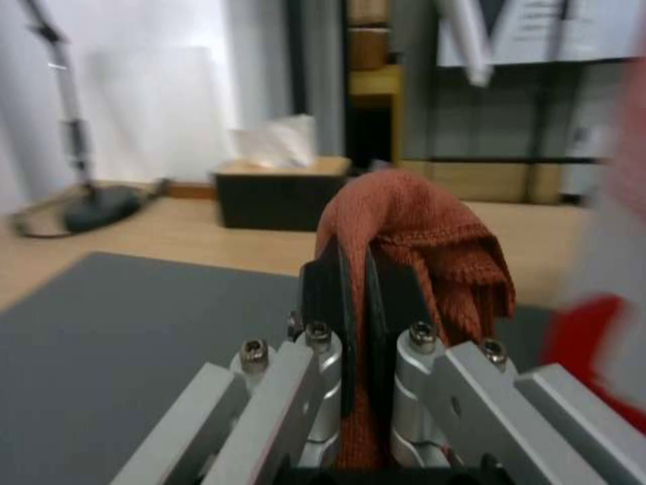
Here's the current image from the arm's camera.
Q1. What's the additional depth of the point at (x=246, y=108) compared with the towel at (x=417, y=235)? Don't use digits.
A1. fifty-seven centimetres

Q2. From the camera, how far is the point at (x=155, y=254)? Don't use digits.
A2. fifty-four centimetres

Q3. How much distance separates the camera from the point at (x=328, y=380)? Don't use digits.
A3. eight centimetres

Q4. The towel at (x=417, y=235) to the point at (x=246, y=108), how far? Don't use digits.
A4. sixty-four centimetres

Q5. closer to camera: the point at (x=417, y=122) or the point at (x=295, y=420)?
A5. the point at (x=295, y=420)

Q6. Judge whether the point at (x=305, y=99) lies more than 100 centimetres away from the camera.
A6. no

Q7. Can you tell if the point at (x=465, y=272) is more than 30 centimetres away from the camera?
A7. no

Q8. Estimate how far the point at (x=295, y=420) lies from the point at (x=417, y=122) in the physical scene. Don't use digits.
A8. two hundred eighty-nine centimetres

